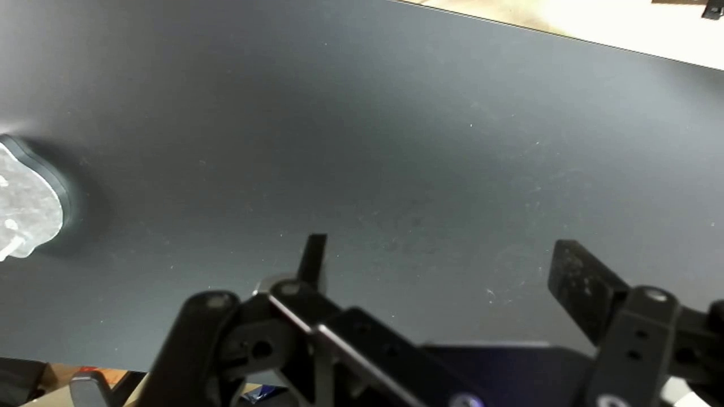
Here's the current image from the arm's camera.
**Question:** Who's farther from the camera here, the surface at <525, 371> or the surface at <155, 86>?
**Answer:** the surface at <155, 86>

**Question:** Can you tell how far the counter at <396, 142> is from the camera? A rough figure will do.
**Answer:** about 56 cm

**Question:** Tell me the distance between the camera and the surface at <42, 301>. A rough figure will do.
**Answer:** about 69 cm

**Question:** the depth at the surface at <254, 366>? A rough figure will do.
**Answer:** about 11 cm

